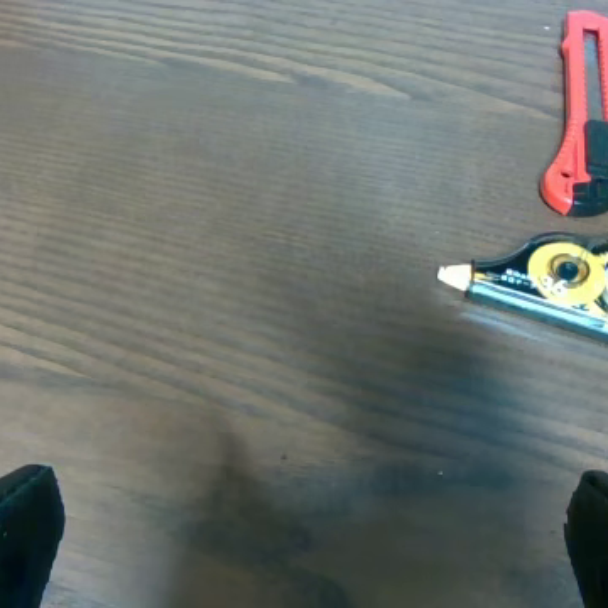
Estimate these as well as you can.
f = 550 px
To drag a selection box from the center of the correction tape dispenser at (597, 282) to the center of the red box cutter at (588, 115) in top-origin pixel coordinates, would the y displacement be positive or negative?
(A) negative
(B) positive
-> A
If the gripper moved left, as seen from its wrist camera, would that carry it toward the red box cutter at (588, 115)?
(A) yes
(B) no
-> B
